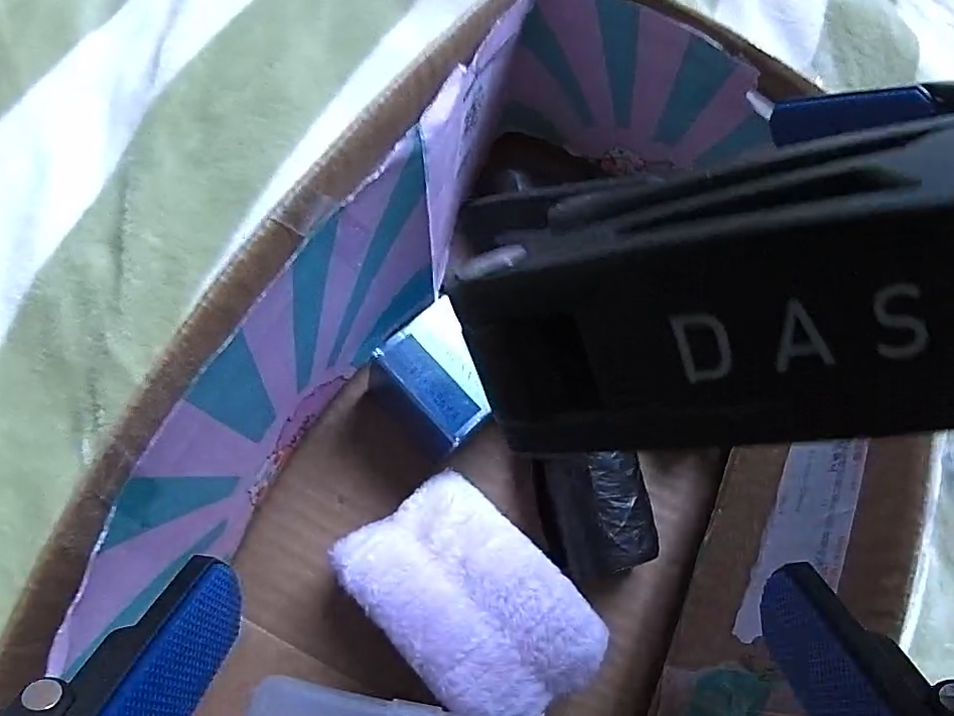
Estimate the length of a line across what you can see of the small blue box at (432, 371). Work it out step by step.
True span: about 3.7 cm
Endpoints: (397, 334), (481, 423)
Span in pixels = sqrt((481 - 397)^2 + (423 - 334)^2) = 122 px
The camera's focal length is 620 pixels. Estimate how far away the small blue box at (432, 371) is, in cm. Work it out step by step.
Distance = focal length * true span / span in pixels = 620 * 3.7 / 122 = 18.8 cm
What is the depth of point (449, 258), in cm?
22.6
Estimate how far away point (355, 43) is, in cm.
24.2
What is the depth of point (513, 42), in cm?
18.5
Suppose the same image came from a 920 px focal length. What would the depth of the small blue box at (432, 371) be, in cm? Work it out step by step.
Distance = focal length * true span / span in pixels = 920 * 3.7 / 122 = 27.9 cm
